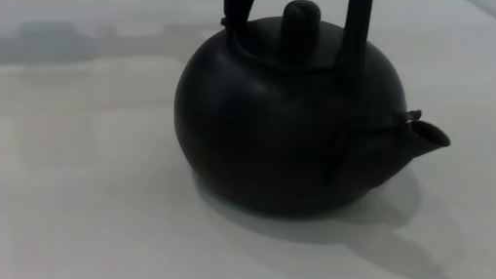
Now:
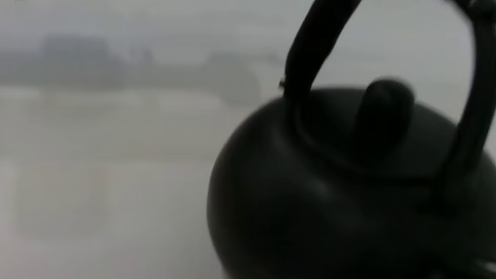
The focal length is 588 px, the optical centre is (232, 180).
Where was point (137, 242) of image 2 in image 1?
[122, 165]
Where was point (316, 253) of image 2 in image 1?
[258, 134]
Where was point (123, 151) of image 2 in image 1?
[101, 104]
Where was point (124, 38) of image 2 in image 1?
[90, 20]
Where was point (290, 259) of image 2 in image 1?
[240, 144]
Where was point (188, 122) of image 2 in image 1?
[154, 78]
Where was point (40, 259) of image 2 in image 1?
[45, 183]
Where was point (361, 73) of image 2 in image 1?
hidden
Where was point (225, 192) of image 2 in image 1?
[187, 106]
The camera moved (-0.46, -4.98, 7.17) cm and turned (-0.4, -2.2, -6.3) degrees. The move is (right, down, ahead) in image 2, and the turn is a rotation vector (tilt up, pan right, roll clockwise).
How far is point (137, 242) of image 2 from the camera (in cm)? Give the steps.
In image 1: (122, 165)
Lens distortion: small
Without the rotation = (122, 165) rotated by (0.4, 2.2, 6.3) degrees = (148, 150)
Disparity in y = 150 - 242 = -92 px
Pixels from centre = 150 - 180 = -30 px
Depth = (focal length * move down - pixels from centre * move ahead) / disparity = (588 * (-4.98) - (-30) * 7.17) / (-92) = (-2928.24 - (-215.1)) / (-92) = -2713.14 / (-92) = 29.5 cm
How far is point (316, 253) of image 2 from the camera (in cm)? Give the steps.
In image 1: (258, 134)
Lens distortion: small
Without the rotation = (258, 134) rotated by (0.4, 2.2, 6.3) degrees = (286, 134)
Disparity in y = 134 - 253 = -119 px
Pixels from centre = 134 - 180 = -46 px
Depth = (focal length * move down - pixels from centre * move ahead) / disparity = (588 * (-4.98) - (-46) * 7.17) / (-119) = (-2928.24 - (-329.82)) / (-119) = -2598.42 / (-119) = 21.8 cm
